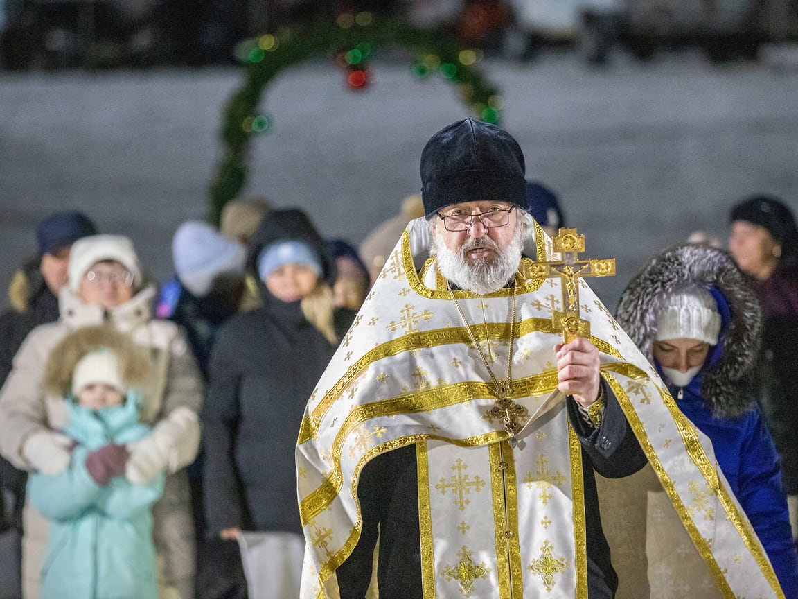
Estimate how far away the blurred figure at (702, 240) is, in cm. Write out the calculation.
Opposite edges: (686, 239), (722, 245)
Actual size: about 18.0 cm
Size in pixels = sqrt((722 - 686)^2 + (245 - 239)^2) = 36 px
Focal length: about 2400 px
Depth = focal length * actual size / size in pixels = 2400 * 18.0 / 36 = 1200.0 cm
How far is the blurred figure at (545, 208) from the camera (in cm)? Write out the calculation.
Opposite edges: (527, 181), (564, 225)
Actual size: about 27.8 cm
Size in pixels = sqrt((564 - 527)^2 + (225 - 181)^2) = 57 px
Depth = focal length * actual size / size in pixels = 2400 * 27.8 / 57 = 1170.5 cm
